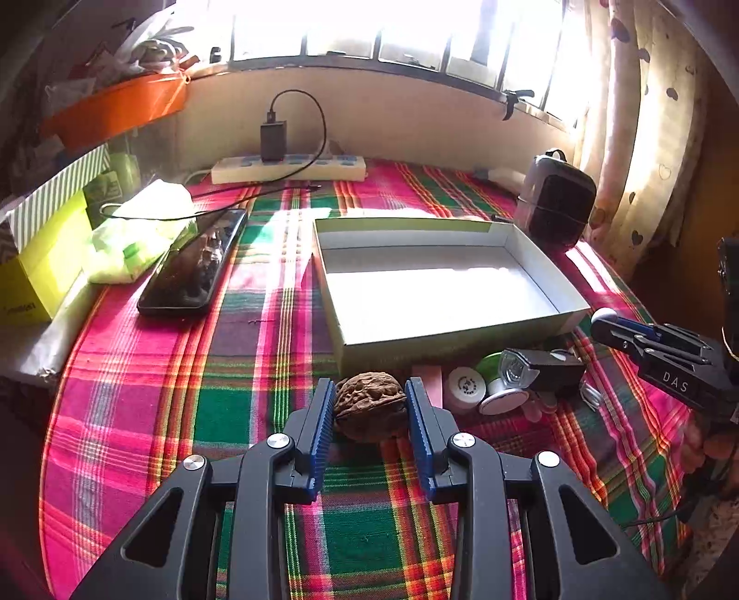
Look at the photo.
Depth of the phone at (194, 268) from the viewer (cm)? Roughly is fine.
22 cm

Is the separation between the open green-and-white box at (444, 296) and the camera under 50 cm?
yes

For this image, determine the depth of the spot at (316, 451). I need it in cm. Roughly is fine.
7 cm

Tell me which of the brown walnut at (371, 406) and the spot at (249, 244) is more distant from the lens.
the spot at (249, 244)

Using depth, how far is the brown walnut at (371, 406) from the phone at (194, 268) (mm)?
214 mm

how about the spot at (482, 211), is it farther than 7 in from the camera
yes

